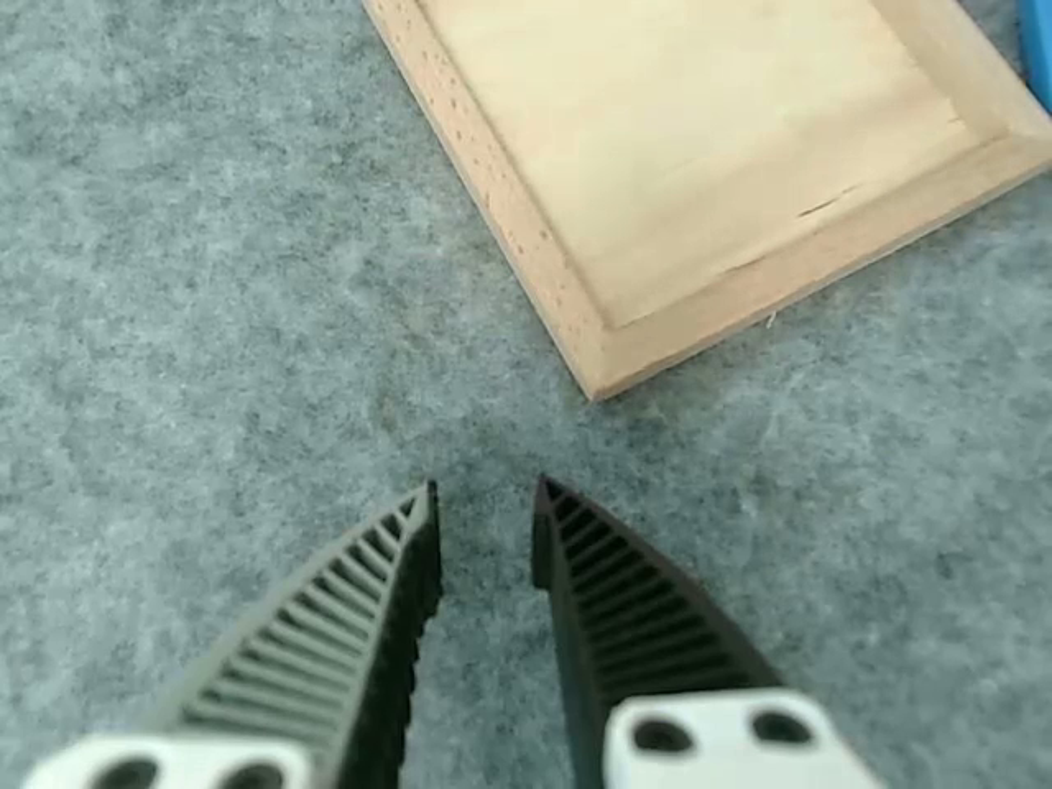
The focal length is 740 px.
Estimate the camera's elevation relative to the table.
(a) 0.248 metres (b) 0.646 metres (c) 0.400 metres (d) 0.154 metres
(d) 0.154 metres
